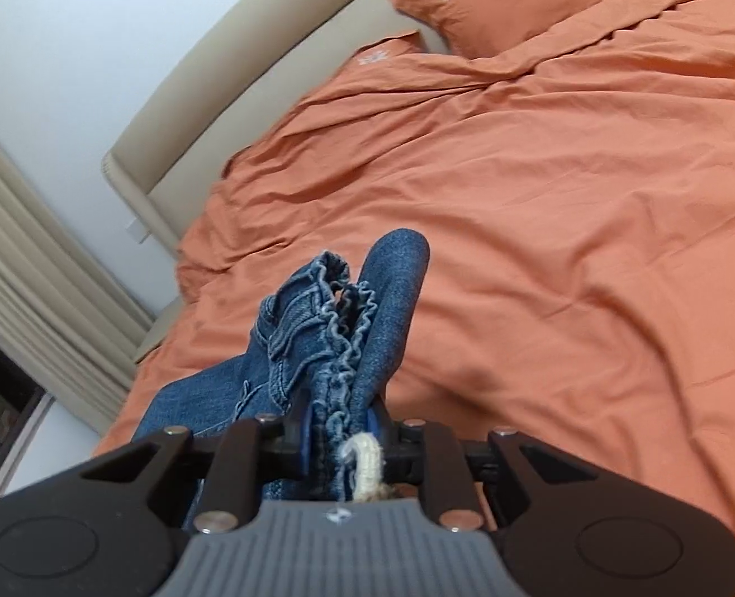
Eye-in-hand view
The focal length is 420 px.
Can you tell if the pants seen at (332,328) is more than 200 millimetres away from the camera? Return a boolean. Answer: False
Estimate how far from the lens the beige headboard seen at (245,65) is. Use millimetres. Write numbers in words. Answer: One thousand eighty millimetres
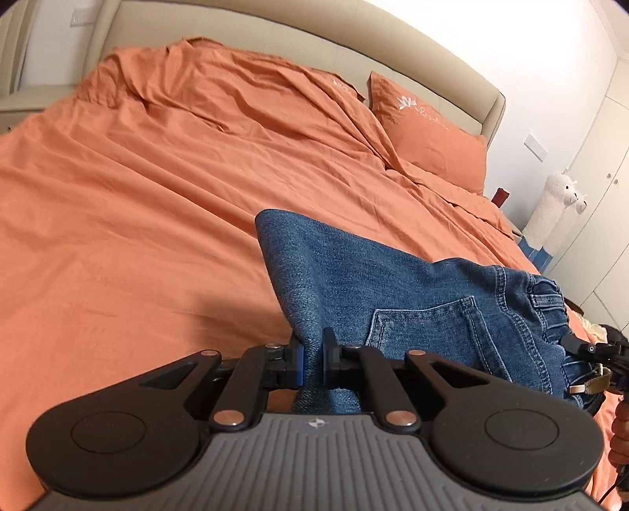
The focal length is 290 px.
Can you tell if point (187,338) is more than 100 millimetres away from the camera? Return a boolean. Answer: True
Estimate how far from the lens the white plush llama seen at (554,212) is. Use millimetres. Write numbers in words. Answer: One thousand three hundred sixty-eight millimetres
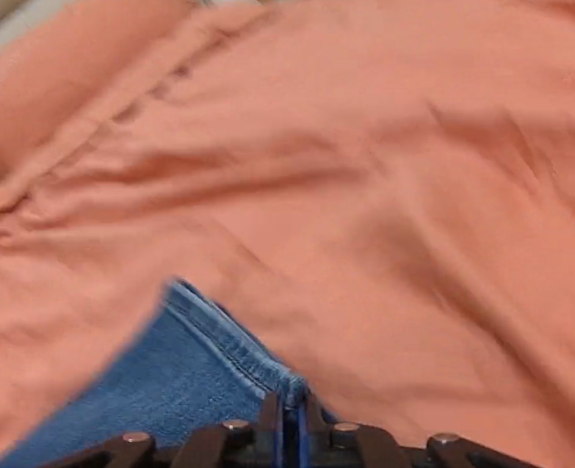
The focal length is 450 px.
Can you tell if the orange pillow seen at (54,66) is more than 2000 millimetres away from the camera? Return a boolean. Answer: False
Estimate how far from the lens point (320,438) is. Use millimetres. Write numbers in words. Answer: Ninety-four millimetres
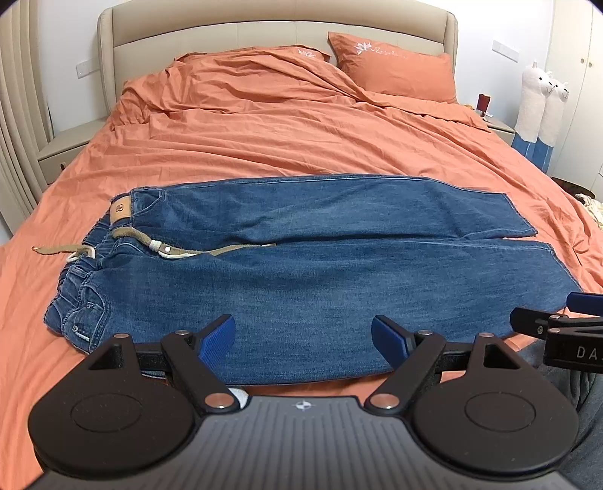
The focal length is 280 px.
Can you tell if the jeans seen at (301,271) is more than 200 millimetres away from the camera? Return a boolean. Answer: True
Estimate how far from the lens point (530,248) is. Use millimetres. Write numbers in words. Answer: Four hundred thirty-seven millimetres
